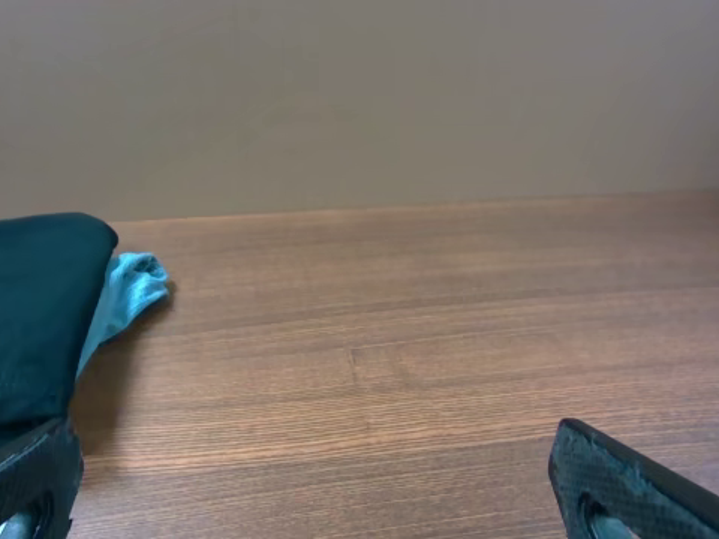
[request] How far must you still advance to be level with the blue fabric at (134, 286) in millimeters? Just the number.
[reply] 289
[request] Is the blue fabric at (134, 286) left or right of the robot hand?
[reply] left
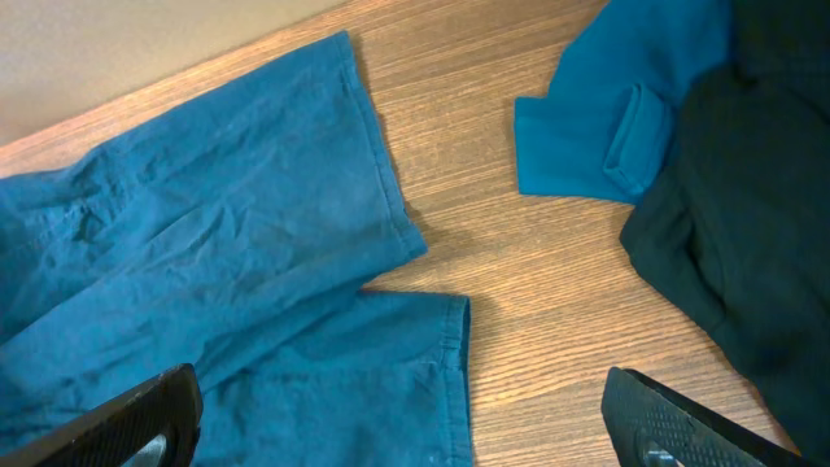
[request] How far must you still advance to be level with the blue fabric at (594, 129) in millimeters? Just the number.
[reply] 237
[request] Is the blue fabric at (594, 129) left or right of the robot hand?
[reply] right
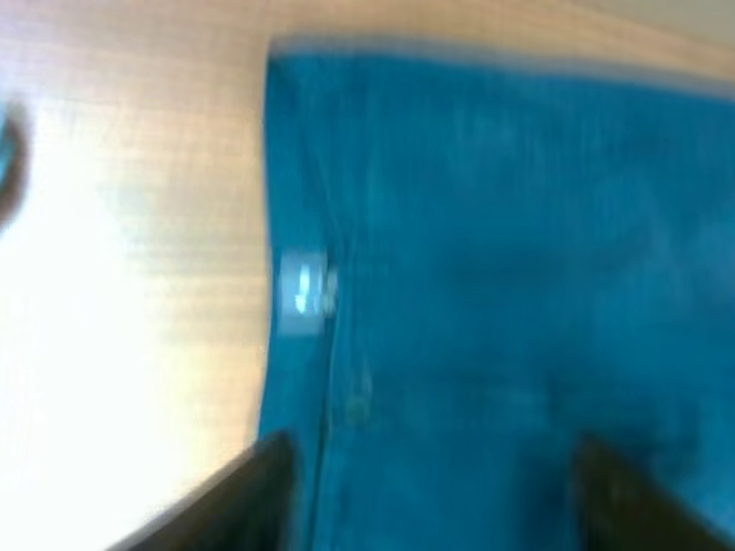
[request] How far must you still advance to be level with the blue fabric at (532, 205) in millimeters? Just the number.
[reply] 305
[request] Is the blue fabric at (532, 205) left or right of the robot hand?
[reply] right
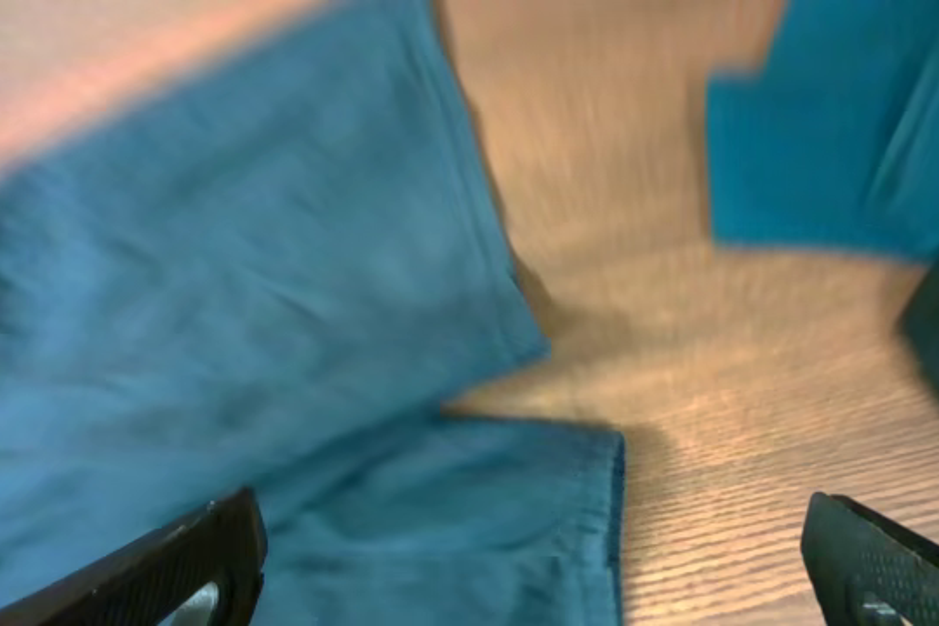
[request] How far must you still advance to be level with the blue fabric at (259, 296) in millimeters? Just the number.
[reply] 187
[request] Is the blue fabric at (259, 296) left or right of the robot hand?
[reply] left
